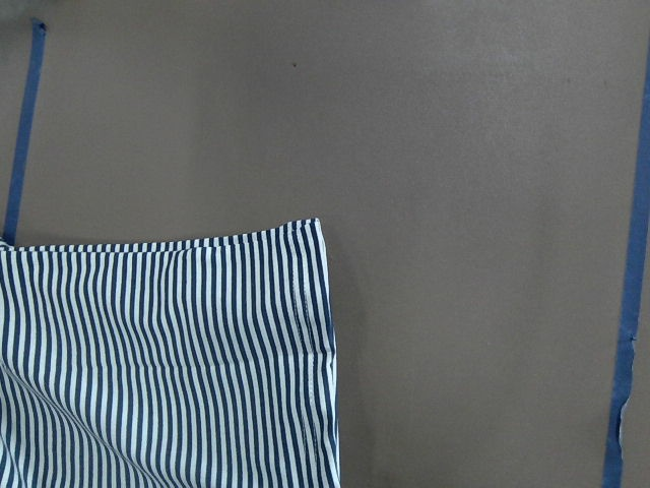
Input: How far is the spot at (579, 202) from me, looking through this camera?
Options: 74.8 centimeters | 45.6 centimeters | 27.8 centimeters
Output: 27.8 centimeters
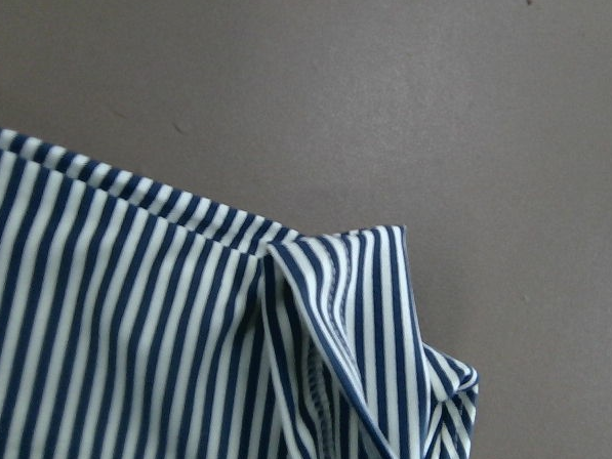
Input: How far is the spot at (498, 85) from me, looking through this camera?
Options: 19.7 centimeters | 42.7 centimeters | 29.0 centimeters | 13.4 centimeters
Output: 19.7 centimeters
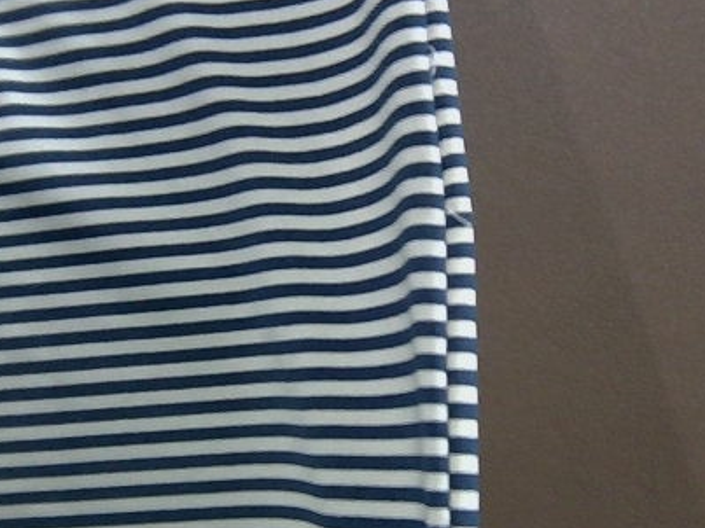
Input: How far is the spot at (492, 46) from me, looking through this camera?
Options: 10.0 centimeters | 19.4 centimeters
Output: 19.4 centimeters
